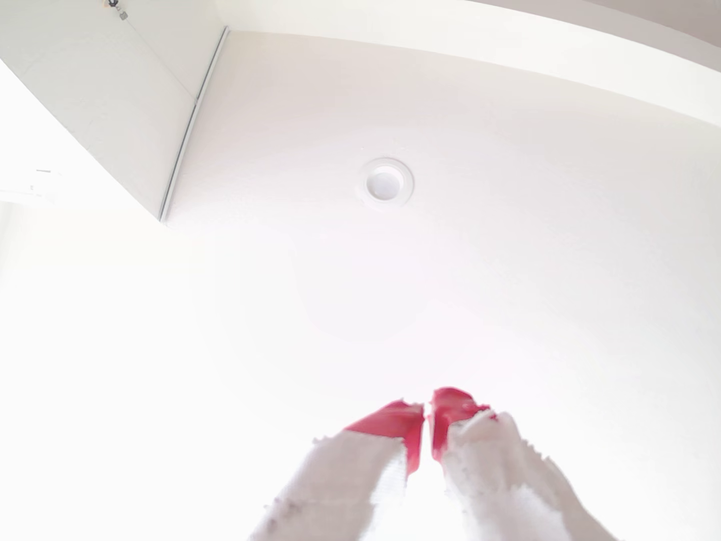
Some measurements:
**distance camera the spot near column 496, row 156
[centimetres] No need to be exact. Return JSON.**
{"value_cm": 77}

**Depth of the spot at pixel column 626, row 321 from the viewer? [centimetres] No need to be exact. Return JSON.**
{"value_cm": 72}

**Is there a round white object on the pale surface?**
Yes, there is.

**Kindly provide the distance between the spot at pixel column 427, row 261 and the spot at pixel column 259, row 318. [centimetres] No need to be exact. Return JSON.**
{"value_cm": 22}

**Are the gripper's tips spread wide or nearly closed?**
They are nearly closed, with only a narrow gap between them.

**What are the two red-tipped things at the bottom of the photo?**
The gripper's fingers

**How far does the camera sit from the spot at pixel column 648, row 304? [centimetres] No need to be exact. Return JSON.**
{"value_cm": 73}

